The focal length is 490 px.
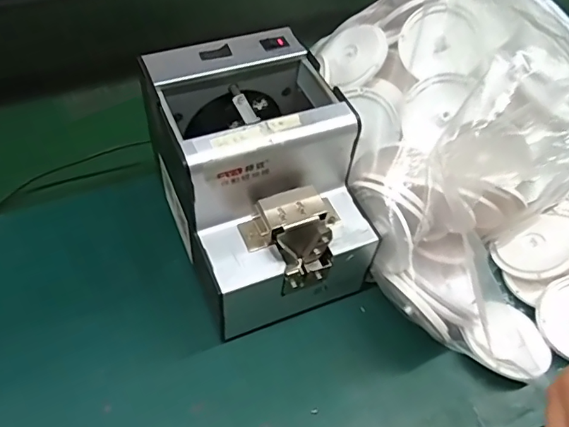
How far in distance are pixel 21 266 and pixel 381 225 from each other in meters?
0.318

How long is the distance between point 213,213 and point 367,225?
0.373 ft

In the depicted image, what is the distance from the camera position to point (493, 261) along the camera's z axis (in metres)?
0.446

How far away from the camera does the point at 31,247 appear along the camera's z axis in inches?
17.44

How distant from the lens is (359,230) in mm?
366

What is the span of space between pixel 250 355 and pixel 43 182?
0.288 m

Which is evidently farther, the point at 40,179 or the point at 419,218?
the point at 40,179

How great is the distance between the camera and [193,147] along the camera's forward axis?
31.3cm

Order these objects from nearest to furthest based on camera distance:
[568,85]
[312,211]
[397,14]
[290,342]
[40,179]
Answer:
1. [568,85]
2. [312,211]
3. [290,342]
4. [397,14]
5. [40,179]

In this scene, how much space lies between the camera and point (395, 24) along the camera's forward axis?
1.443 ft

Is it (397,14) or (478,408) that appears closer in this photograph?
(478,408)

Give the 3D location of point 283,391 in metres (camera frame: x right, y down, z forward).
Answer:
(-0.001, 0.132, 0.367)

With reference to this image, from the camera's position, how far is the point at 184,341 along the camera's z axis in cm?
38.9

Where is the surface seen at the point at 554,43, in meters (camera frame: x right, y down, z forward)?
(0.224, -0.141, 0.418)

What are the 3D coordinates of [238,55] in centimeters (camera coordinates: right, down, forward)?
(-3.5, -11.8, 37.1)

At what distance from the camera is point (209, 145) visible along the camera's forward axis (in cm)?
31.3

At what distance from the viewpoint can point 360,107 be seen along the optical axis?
0.411 meters

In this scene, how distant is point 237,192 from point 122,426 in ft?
0.616

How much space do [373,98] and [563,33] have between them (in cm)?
17.4

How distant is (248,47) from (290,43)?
0.035 m

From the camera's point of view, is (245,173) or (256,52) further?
(256,52)

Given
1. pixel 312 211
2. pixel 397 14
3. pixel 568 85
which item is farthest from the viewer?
pixel 397 14

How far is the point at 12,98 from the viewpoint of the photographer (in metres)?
0.852
